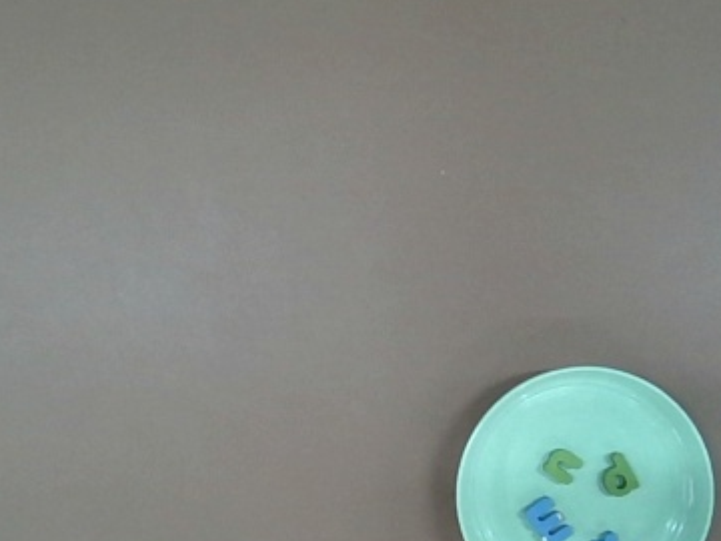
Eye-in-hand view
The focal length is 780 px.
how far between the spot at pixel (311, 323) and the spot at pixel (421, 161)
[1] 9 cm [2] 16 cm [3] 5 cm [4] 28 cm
2

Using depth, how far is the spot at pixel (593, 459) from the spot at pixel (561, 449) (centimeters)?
3 cm

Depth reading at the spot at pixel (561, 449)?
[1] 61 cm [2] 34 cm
1

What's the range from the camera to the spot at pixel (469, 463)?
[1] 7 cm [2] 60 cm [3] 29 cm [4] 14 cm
2

